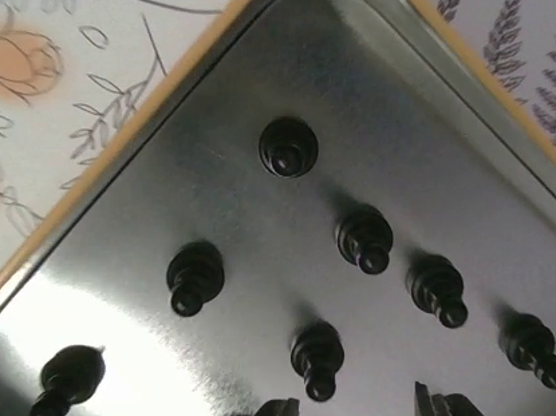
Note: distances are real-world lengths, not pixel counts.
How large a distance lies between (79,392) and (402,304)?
94mm

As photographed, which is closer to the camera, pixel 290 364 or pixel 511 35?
pixel 511 35

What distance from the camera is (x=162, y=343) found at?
0.172m

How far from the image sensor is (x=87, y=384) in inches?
6.60

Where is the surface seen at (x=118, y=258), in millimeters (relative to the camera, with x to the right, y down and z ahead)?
(-43, 14, 166)

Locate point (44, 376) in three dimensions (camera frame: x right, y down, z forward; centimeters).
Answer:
(-6.3, 4.7, 16.7)

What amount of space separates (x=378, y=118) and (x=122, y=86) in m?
0.068

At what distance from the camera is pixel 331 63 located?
0.152 m

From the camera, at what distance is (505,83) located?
0.156 m

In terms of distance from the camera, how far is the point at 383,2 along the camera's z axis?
14.6 cm

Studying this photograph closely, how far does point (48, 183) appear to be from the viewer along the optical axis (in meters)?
0.166

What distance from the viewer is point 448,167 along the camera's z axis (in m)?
0.158

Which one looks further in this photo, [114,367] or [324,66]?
[114,367]

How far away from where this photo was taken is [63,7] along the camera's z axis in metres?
0.154

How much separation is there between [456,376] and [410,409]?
0.060 ft

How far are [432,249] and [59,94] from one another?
4.31 inches

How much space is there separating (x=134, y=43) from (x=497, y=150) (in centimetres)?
10.2

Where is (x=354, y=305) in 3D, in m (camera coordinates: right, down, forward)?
(0.023, 0.029, 0.169)

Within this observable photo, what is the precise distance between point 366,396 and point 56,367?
0.090m

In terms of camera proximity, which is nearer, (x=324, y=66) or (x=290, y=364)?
(x=324, y=66)

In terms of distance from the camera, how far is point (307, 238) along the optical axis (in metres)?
0.164
